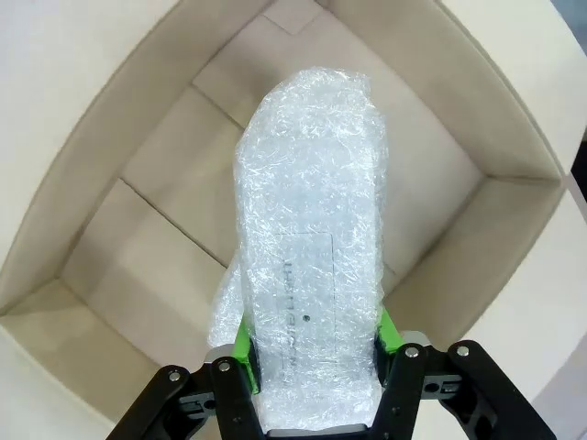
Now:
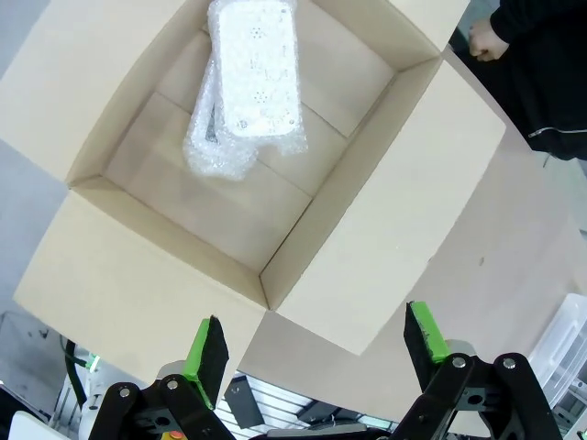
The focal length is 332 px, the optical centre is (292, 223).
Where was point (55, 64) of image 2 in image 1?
out of view
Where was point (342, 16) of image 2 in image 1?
[417, 83]
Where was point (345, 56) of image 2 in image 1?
[413, 146]
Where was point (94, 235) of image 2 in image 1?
[28, 387]
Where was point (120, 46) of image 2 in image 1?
[31, 136]
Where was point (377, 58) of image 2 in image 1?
[459, 152]
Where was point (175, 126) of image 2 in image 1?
[147, 234]
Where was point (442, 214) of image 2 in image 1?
hidden
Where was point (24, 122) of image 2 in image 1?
out of view
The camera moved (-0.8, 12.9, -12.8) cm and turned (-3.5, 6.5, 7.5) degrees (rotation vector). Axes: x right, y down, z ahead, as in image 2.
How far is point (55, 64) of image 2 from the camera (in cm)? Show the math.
Match in image 1: out of view, so can't triangulate
Depth by eye ≈ 22.9 cm
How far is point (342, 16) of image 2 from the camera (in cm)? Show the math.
Match in image 1: (417, 83)
Lens distortion: too large to triangulate
Depth by eye ≈ 36.9 cm
